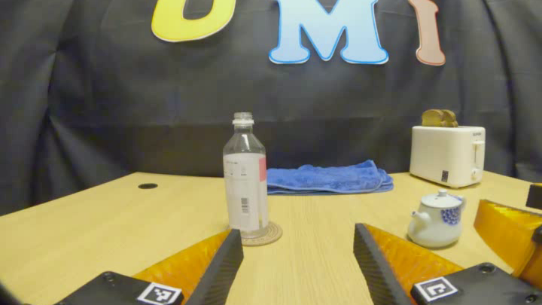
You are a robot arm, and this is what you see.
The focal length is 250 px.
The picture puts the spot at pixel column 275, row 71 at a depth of 68.5 cm.
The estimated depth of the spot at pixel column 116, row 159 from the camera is 76.9 cm.
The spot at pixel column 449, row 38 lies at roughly 63.8 cm from the camera.
